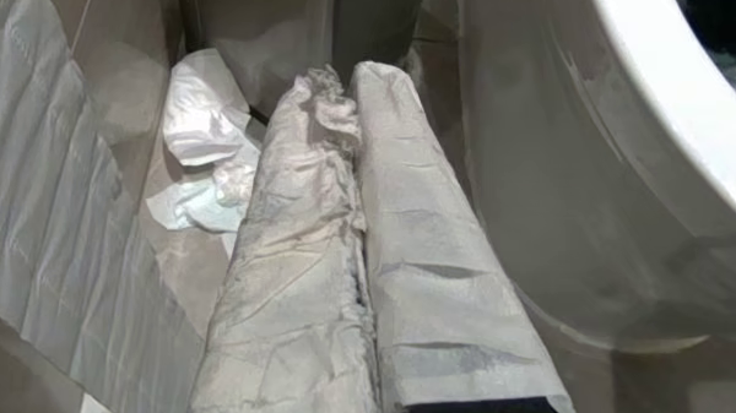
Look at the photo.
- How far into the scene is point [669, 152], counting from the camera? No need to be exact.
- About 41 centimeters from the camera.
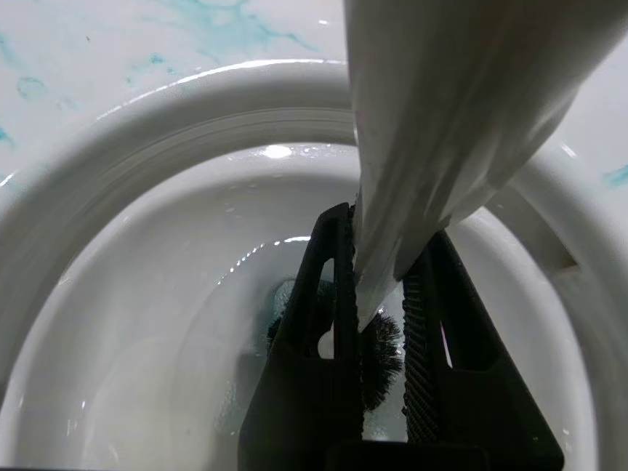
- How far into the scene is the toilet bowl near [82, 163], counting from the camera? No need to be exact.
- About 18 centimeters from the camera.
